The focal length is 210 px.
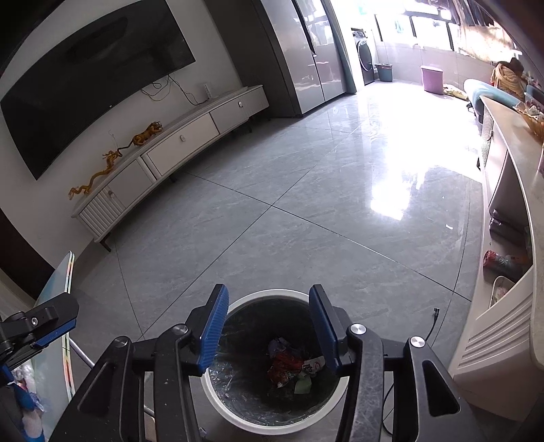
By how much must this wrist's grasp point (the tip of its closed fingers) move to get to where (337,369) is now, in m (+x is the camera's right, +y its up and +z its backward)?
(0.023, -0.011, 0.068)

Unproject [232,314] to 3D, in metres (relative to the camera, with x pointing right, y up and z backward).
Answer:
(-0.067, -0.144, -0.367)

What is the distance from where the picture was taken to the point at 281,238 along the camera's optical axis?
31.78 inches

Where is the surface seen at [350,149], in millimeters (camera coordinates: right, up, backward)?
(476, 509, -1082)

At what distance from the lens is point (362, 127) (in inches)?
48.75

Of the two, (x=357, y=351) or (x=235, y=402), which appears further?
(x=235, y=402)

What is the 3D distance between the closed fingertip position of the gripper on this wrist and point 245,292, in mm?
591

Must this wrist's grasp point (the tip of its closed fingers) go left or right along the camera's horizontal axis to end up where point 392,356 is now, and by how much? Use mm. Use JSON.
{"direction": "right", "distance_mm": 45}

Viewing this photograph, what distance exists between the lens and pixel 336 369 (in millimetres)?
61

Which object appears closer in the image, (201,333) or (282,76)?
(201,333)

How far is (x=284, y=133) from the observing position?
58.04 inches

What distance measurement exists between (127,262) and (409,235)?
4.656 ft

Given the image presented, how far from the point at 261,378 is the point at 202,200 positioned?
40.18 inches

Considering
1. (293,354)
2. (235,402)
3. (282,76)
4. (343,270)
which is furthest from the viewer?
(282,76)

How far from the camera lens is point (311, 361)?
15.46 inches

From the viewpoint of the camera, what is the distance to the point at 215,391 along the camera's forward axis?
273 millimetres

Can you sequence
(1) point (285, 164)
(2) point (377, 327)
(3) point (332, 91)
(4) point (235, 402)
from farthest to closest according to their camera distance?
1. (3) point (332, 91)
2. (1) point (285, 164)
3. (2) point (377, 327)
4. (4) point (235, 402)

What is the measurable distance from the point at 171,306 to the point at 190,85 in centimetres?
174.3

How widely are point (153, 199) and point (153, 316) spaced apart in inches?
40.53

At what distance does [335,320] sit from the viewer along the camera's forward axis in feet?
0.266

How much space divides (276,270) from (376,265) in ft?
1.114

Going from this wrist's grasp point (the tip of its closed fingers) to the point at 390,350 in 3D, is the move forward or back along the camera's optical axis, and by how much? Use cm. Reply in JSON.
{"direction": "back", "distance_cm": 6.7}

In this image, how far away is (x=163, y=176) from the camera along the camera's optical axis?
1.338m

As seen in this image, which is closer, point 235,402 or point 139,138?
point 235,402

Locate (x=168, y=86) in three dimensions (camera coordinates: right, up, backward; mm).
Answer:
(-829, 1244, -1253)

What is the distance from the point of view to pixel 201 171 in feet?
4.765

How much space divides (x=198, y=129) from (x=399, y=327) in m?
1.656
